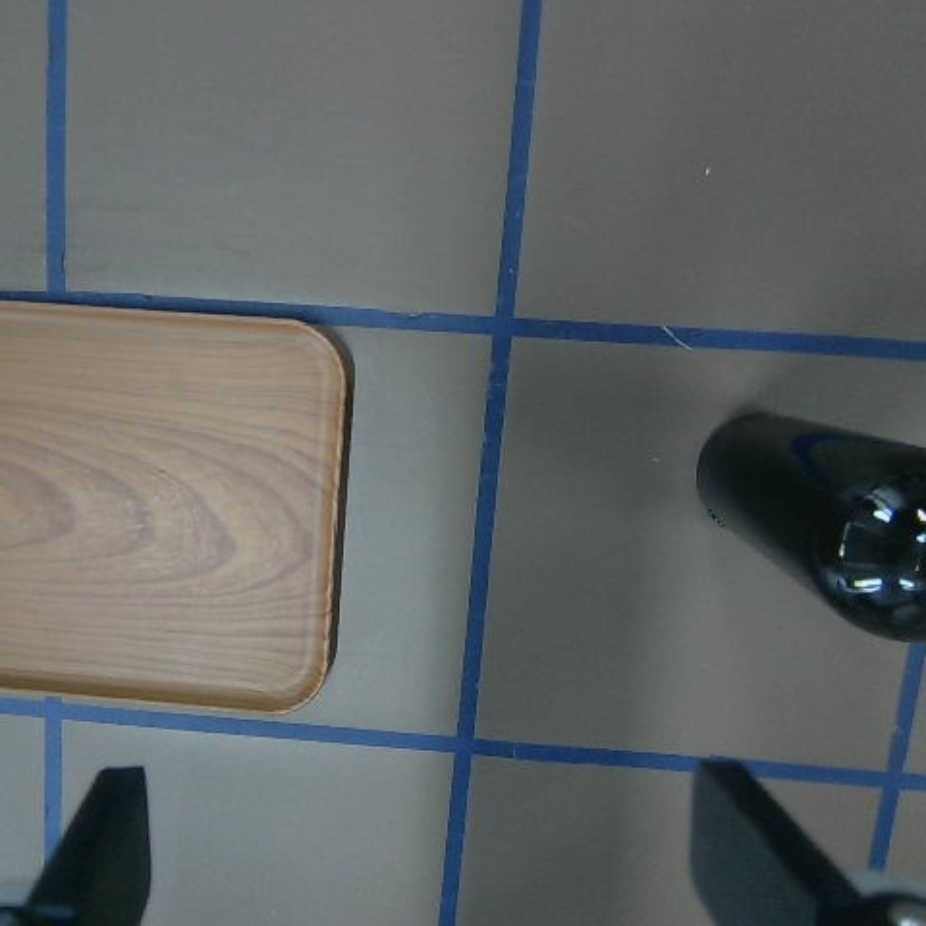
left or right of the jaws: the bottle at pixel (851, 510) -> Right
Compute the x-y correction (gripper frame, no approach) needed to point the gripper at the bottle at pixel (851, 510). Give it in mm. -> 173 mm to the right, 22 mm up
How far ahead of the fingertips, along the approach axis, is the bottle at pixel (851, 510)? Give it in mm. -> Roughly 175 mm
